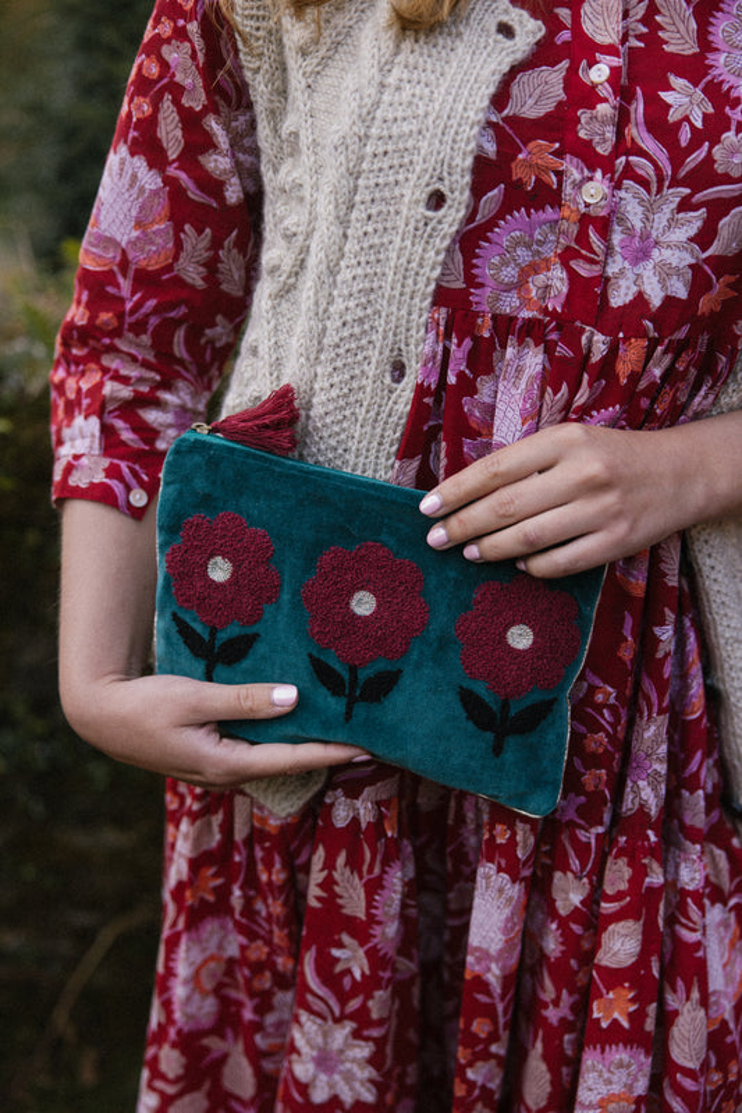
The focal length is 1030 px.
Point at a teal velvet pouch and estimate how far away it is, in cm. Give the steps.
Position in the image: (365, 623)
Edge pixels: (160, 510), (565, 732)
Apparent span = sqrt((565 - 160)^2 + (732 - 510)^2) = 462 px
Physical span ≈ 23.6 cm
Distance from the camera = focal length * physical span / apparent span = 1030 * 23.6 / 462 = 52.6 cm
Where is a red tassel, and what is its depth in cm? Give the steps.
Position in the image: (265, 424)
Edge pixels: (212, 432), (298, 413)
Apparent span = sqrt((298 - 212)^2 + (432 - 413)^2) = 88 px
Physical span ≈ 4.5 cm
Distance from the camera = focal length * physical span / apparent span = 1030 * 4.5 / 88 = 52.7 cm
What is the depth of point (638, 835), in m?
0.55
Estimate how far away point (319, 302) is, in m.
0.52
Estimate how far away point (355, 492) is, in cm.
51.0
